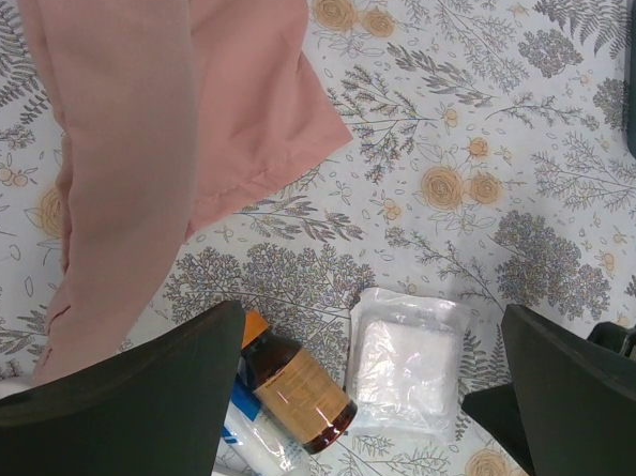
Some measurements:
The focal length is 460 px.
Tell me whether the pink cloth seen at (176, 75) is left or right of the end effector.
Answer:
Left.
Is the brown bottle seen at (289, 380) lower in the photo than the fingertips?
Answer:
Yes.
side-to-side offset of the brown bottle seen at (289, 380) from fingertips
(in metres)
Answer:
Left: 0.056 metres.
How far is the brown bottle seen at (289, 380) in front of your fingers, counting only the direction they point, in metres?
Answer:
0.044 metres.
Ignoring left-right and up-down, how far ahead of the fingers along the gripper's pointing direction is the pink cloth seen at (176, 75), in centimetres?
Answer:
4.7 centimetres.
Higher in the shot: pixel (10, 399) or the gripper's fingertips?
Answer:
The gripper's fingertips.
